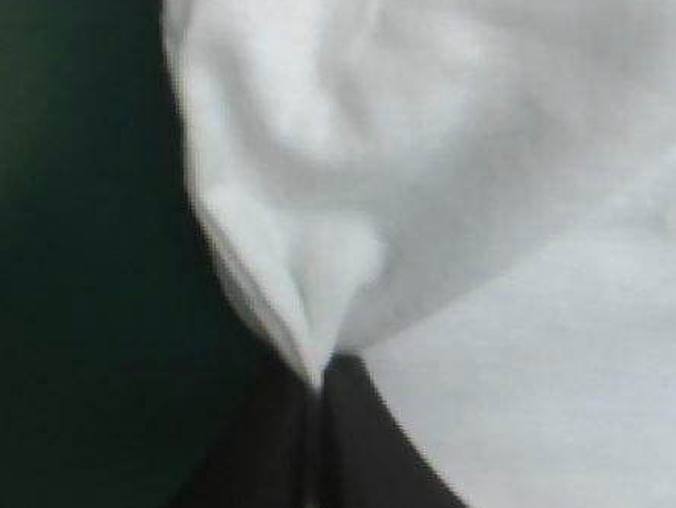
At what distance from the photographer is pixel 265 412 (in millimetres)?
97

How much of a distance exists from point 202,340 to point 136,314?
0.036 feet

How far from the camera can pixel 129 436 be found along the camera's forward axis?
0.126 metres

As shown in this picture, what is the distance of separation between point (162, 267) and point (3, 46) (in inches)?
1.48

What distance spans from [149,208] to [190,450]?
0.044m

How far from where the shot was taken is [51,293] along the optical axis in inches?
4.46

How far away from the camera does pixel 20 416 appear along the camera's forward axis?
123 millimetres

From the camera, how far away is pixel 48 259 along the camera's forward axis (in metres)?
0.111

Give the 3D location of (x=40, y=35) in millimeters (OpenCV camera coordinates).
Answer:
(-39, -29, 97)

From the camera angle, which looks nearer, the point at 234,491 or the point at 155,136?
the point at 234,491

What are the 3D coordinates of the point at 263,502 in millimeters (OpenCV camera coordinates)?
(-8, 25, 79)

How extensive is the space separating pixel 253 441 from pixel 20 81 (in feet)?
0.184

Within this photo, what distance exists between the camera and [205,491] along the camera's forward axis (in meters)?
0.080

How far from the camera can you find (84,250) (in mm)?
111

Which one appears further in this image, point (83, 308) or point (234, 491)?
point (83, 308)

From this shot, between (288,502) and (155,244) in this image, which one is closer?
(288,502)

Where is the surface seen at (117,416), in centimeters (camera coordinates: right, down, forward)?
(-3.6, 2.6, 12.4)

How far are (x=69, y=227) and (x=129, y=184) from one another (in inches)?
0.43

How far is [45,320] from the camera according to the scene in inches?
4.54

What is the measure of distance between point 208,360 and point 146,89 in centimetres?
4.4

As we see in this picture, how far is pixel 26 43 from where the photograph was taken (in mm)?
97
